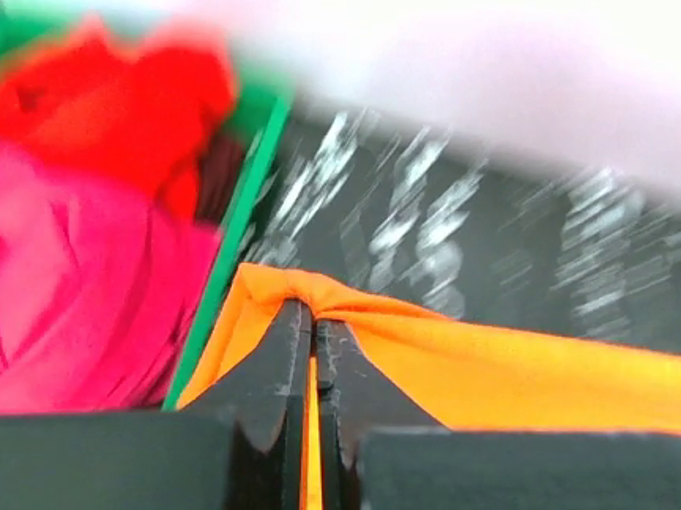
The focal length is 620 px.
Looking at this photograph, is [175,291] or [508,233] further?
[508,233]

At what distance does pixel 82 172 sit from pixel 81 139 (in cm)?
2.8

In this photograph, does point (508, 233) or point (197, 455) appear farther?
point (508, 233)

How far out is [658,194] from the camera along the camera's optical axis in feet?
1.780

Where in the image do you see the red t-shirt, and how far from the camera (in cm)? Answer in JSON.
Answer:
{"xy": [109, 103], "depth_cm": 44.0}

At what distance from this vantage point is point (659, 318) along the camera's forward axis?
52.4 cm

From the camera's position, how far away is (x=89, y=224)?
393mm

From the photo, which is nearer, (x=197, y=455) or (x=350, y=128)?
(x=197, y=455)

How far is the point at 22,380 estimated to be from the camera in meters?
0.372

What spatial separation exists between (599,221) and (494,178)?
3.94 inches

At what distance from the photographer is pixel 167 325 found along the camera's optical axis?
16.82 inches

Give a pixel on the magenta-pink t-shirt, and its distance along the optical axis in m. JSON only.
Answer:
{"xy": [22, 268], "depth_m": 0.376}

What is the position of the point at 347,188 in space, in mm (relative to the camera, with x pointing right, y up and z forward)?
(6, 58, 531)

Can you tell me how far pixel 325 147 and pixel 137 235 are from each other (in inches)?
7.66

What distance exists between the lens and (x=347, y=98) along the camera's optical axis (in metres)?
0.514

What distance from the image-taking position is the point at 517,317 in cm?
51.1

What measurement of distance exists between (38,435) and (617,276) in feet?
1.836

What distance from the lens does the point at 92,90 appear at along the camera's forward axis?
442 millimetres

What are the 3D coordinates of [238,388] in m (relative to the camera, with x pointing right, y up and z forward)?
(-0.015, -0.020, 0.091)
